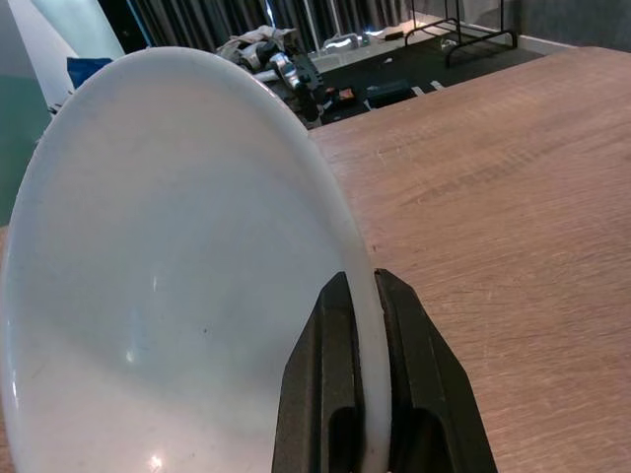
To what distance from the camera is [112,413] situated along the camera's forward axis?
5.34 inches

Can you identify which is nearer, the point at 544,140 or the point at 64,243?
the point at 64,243

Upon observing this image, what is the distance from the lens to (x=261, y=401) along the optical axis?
0.125m

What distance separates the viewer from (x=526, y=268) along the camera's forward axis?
0.218m

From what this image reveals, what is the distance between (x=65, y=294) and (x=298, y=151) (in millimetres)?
113

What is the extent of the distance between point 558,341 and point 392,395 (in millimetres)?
148

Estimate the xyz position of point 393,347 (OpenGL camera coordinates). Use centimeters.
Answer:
(1.4, -2.1, -7.0)

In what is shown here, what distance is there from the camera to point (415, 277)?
0.237 m

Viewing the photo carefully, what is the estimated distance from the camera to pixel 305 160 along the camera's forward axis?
2.86 inches

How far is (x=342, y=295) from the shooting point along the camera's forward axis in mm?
79

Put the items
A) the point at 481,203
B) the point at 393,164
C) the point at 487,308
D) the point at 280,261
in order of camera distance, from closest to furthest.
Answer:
the point at 280,261 → the point at 487,308 → the point at 481,203 → the point at 393,164

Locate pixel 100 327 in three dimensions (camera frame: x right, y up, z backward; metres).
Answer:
(-0.077, -0.034, -0.142)

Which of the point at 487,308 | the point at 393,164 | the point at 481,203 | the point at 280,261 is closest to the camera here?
the point at 280,261

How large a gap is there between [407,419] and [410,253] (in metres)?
0.198

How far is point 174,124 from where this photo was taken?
114mm

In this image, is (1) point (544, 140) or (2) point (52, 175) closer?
(2) point (52, 175)

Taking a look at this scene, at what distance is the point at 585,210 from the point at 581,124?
0.407 ft

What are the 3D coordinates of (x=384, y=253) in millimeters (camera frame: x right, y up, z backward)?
(45, -15, -264)

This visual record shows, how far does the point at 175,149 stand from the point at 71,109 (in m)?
0.030

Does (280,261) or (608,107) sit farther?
(608,107)

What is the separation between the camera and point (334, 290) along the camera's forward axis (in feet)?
0.261

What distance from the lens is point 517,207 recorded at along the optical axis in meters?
0.264

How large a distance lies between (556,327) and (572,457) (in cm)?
5.9
